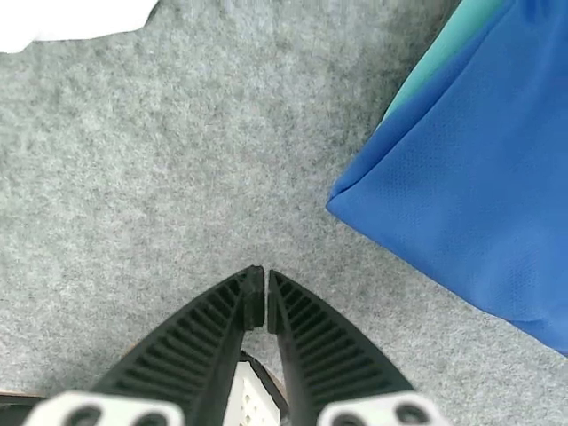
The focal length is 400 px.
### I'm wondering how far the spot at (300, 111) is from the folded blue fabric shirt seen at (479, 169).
9.2 cm

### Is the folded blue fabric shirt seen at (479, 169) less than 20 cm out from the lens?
yes

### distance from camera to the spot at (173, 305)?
Around 24.7 cm.

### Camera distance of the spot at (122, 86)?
It's 20.2 cm away.

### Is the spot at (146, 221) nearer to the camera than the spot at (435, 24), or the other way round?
The spot at (435, 24), by the look of it.

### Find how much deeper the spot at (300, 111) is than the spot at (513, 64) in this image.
Roughly 6.7 cm.

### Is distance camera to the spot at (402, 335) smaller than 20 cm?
no

